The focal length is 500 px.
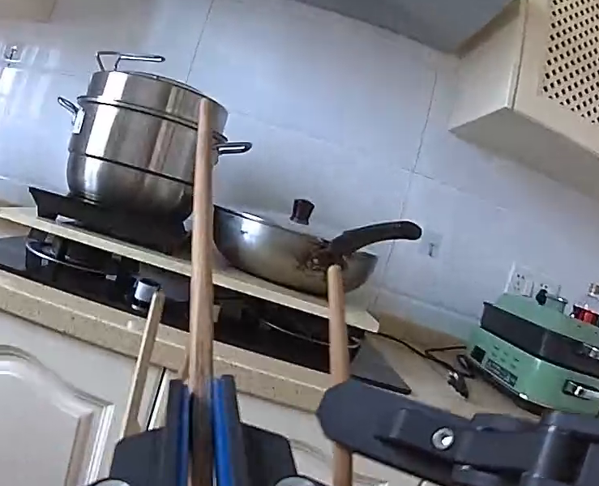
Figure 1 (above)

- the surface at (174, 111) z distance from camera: 796 mm
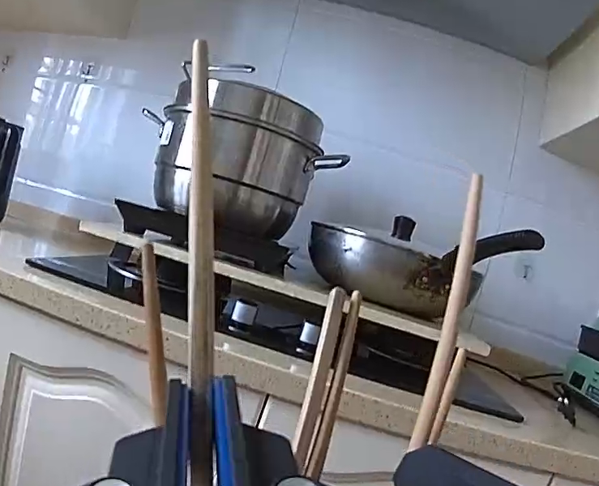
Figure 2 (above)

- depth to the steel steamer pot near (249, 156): 768 mm
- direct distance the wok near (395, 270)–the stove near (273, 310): 187 mm
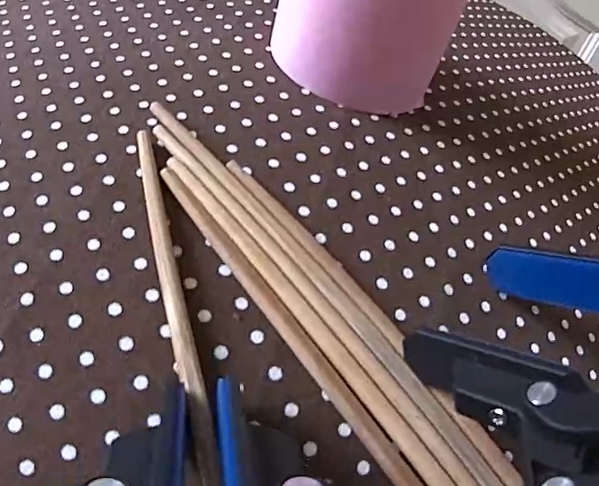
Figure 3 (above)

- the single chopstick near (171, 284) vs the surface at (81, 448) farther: The single chopstick near (171, 284)
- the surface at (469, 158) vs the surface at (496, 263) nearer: The surface at (496, 263)
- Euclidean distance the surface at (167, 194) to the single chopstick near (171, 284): 36 mm
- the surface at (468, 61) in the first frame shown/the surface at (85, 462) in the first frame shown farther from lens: The surface at (468, 61) in the first frame shown
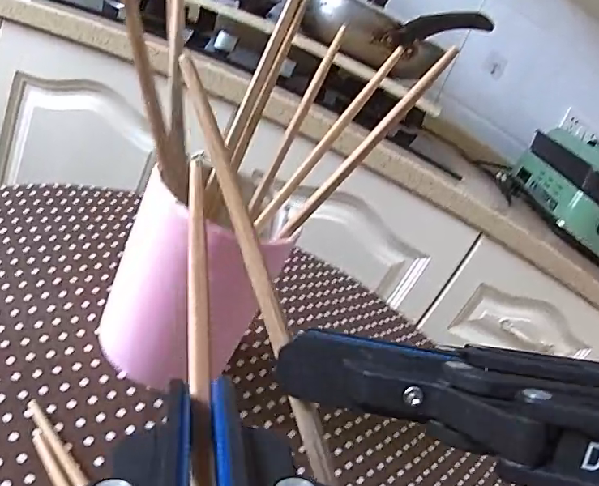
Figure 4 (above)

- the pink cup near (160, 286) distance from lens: 226 mm
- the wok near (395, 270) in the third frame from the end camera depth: 706 mm
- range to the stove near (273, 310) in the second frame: 726 mm
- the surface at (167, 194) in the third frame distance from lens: 159 mm
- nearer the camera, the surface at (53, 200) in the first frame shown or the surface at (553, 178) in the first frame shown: The surface at (53, 200) in the first frame shown
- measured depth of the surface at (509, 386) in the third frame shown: 112 mm
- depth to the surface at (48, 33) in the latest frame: 612 mm
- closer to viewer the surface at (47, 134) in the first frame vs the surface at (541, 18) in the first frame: The surface at (541, 18) in the first frame
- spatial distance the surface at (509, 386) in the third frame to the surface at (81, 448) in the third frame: 107 mm
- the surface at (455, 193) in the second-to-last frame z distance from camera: 199 mm
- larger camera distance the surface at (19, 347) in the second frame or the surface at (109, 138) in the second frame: The surface at (109, 138) in the second frame
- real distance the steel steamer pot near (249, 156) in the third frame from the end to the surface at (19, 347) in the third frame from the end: 443 mm
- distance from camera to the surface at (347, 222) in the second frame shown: 1112 mm
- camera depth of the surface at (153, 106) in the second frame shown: 1154 mm
